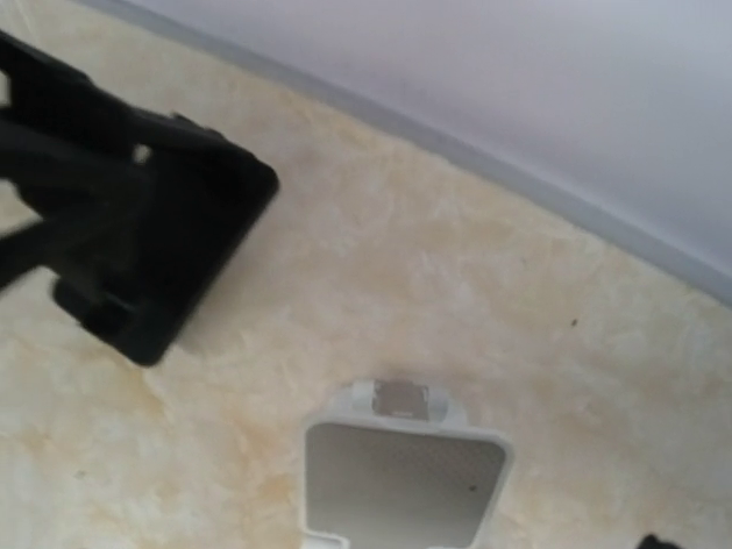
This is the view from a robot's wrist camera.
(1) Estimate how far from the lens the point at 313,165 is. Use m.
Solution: 0.362 meters
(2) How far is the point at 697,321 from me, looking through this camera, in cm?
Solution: 31.1 centimeters
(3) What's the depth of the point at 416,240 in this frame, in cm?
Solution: 33.5 centimeters
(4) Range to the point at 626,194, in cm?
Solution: 35.3 centimeters
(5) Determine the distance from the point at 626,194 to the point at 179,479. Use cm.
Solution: 30.4 centimeters
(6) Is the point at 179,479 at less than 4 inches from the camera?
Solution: No
